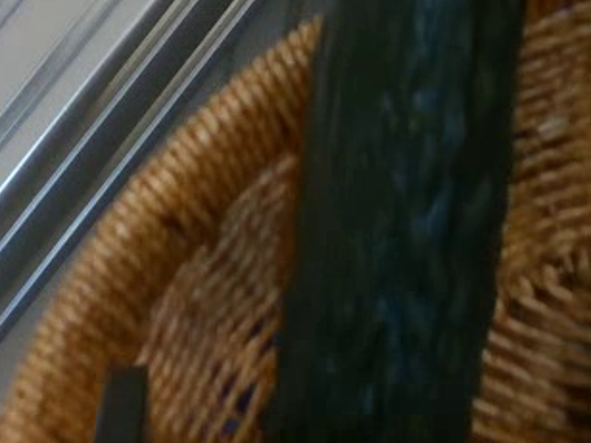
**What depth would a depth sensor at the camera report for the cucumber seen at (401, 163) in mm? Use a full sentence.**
Looking through the camera, the cucumber seen at (401, 163) is about 191 mm away.

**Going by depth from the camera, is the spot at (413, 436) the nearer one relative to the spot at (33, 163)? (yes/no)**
Yes.

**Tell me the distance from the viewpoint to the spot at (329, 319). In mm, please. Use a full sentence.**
In this image, the depth of the spot at (329, 319) is roughly 195 mm.

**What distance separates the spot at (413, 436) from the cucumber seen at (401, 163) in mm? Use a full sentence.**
A string stretched from the spot at (413, 436) to the cucumber seen at (401, 163) would measure 44 mm.

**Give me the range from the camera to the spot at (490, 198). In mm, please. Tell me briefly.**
The depth of the spot at (490, 198) is 194 mm.

